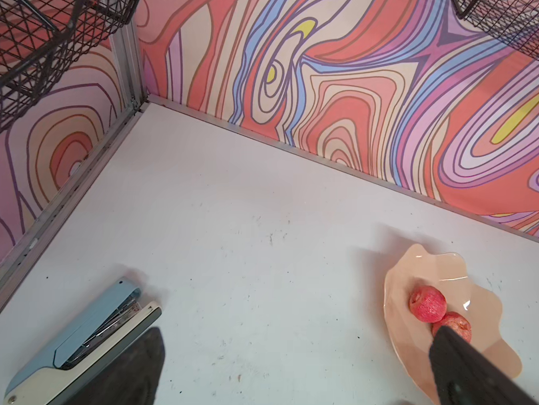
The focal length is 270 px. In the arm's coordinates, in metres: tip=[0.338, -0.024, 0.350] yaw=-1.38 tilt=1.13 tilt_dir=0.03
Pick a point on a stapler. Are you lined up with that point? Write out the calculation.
Stapler: pixel (99, 333)
Spot straight below the gripper: (211, 391)
Gap right in the image ≈ -0.141 m
Gap up in the image ≈ 0.053 m
Image right, in the arm's axes = (cos(yaw), sin(yaw)) = (cos(-1.38), sin(-1.38)) = (0.190, -0.982)
Image up, in the arm's axes = (-sin(yaw), cos(yaw)) = (0.982, 0.190)
Move = gap right * image right + gap up * image up = -0.141 * (0.190, -0.982) + 0.053 * (0.982, 0.190) = (0.025, 0.149) m
New position = tip + move = (0.338, -0.024) + (0.025, 0.149) = (0.363, 0.125) m
Distance to move = sqrt(0.025^2 + 0.149^2) = 0.151 m
Lined up (within 0.02 m)? 0.151 >= 0.02, so no
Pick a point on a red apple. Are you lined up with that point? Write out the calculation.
Red apple: pixel (427, 303)
Spot straight below the gripper: (211, 391)
Gap right in the image ≈ 0.334 m
Gap up in the image ≈ 0.112 m
Image right, in the arm's axes = (cos(yaw), sin(yaw)) = (cos(-1.38), sin(-1.38)) = (0.190, -0.982)
Image up, in the arm's axes = (-sin(yaw), cos(yaw)) = (0.982, 0.190)
Move = gap right * image right + gap up * image up = 0.334 * (0.190, -0.982) + 0.112 * (0.982, 0.190) = (0.173, -0.307) m
New position = tip + move = (0.338, -0.024) + (0.173, -0.307) = (0.511, -0.331) m
Distance to move = sqrt(0.173^2 + (-0.307)^2) = 0.352 m
Lined up (within 0.02 m)? 0.352 >= 0.02, so no
